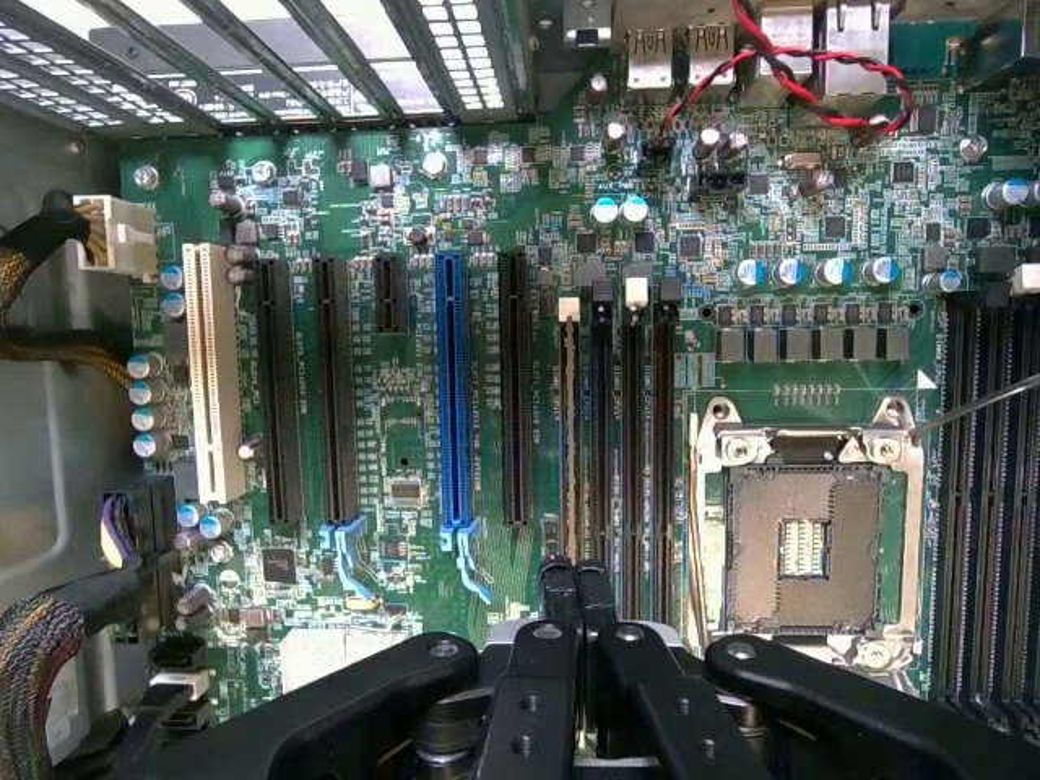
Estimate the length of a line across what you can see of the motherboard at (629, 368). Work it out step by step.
Actual size ≈ 27.1 cm
Edge pixels: (135, 386), (949, 357)
Size in the image = √((949 − 135)² + (386 − 357)²) = 815 px
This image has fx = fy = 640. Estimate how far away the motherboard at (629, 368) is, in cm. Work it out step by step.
Distance from the camera = focal length × actual size / size in the image = 640 × 27.1 / 815 = 21.3 cm
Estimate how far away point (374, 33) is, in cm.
14.9
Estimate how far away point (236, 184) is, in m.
0.216
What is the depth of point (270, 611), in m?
0.231
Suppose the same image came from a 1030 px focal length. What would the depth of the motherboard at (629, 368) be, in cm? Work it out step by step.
Distance from the camera = focal length × actual size / size in the image = 1030 × 27.1 / 815 = 34.2 cm
